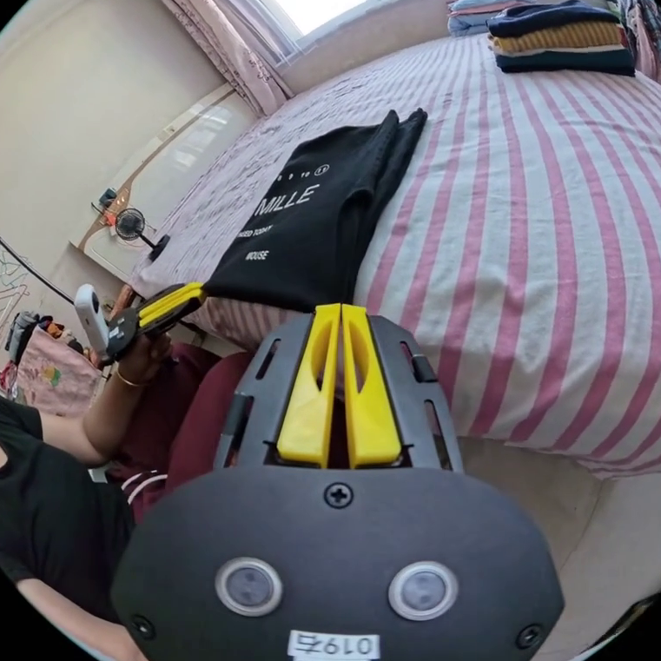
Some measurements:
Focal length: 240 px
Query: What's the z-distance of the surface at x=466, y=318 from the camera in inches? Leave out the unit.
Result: 6.9
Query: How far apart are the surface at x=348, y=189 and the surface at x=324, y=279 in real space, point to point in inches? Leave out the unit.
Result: 5.7
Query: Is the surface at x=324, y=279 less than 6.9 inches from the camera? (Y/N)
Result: N
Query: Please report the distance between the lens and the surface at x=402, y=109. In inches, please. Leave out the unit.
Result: 16.4
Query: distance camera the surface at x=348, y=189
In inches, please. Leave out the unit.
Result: 11.5
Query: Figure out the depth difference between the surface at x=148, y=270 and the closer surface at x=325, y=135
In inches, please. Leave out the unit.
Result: 28.8
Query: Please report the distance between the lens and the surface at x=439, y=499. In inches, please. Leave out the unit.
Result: 1.7
